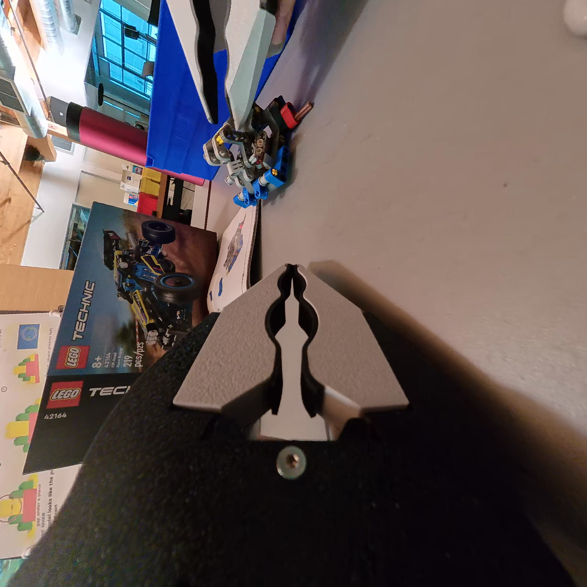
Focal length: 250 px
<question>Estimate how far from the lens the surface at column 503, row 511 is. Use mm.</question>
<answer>About 47 millimetres</answer>
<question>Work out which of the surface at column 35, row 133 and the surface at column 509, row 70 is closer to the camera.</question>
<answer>The surface at column 509, row 70</answer>
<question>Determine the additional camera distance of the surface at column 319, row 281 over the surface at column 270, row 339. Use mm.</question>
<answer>About 32 millimetres</answer>
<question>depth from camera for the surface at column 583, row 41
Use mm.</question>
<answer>About 64 millimetres</answer>
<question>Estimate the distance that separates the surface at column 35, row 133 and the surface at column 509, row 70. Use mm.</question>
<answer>About 6801 millimetres</answer>
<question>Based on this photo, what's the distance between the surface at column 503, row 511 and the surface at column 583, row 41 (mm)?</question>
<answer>About 115 millimetres</answer>
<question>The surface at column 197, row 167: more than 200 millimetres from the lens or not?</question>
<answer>Yes</answer>
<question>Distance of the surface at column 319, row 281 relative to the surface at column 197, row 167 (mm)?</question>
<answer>About 389 millimetres</answer>
